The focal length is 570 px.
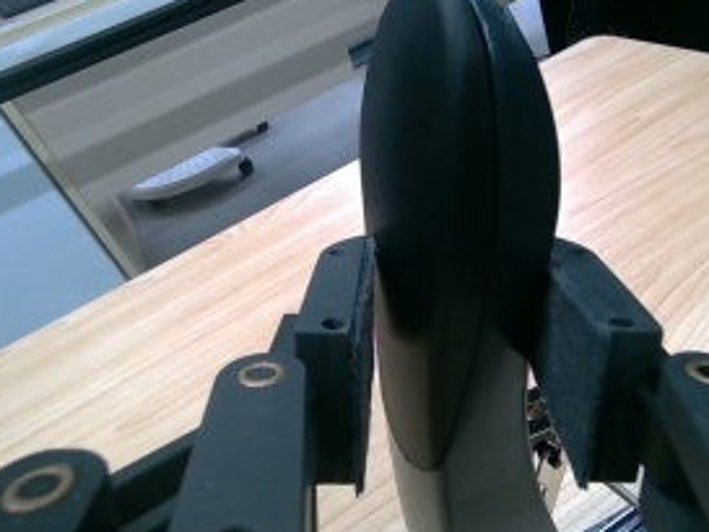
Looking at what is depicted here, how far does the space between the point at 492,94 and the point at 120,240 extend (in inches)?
63.75

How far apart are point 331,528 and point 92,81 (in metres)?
1.276

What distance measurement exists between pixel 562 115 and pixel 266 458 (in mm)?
555

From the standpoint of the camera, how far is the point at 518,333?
0.296 feet

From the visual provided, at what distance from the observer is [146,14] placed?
1013 millimetres

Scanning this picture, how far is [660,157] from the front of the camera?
0.443 m

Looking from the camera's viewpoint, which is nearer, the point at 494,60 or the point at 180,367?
the point at 494,60

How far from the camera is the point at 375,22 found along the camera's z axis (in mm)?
1515

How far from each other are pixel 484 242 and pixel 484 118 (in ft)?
0.059

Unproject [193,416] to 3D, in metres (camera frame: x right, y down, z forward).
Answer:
(-0.108, 0.102, 0.392)

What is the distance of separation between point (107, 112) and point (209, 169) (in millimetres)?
590

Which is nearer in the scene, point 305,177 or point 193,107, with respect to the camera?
point 193,107

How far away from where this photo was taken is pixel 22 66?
958 mm

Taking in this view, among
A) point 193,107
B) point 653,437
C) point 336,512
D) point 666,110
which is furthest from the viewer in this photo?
point 193,107

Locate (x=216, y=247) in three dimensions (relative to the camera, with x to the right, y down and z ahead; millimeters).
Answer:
(-130, -18, 547)

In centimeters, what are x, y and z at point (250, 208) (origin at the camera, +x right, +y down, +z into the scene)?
(-32.8, -18.4, 182.5)

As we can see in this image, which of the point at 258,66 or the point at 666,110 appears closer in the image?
the point at 666,110

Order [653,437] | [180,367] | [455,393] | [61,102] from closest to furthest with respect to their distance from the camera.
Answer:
[653,437], [455,393], [180,367], [61,102]

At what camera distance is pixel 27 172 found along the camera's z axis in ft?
4.230

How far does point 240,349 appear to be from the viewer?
0.428m

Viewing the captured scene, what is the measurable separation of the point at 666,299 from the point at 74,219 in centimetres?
135.5

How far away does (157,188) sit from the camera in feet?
6.326

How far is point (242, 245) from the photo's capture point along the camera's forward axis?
53.8cm
